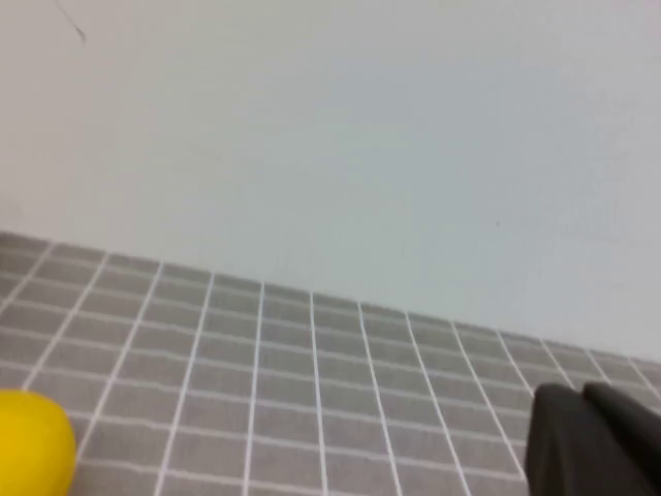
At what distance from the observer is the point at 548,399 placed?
10.7 cm

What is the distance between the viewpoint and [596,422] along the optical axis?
98mm

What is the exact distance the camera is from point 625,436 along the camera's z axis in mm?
95

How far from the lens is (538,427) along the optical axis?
11.0cm

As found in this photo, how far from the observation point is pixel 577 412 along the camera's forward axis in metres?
0.101
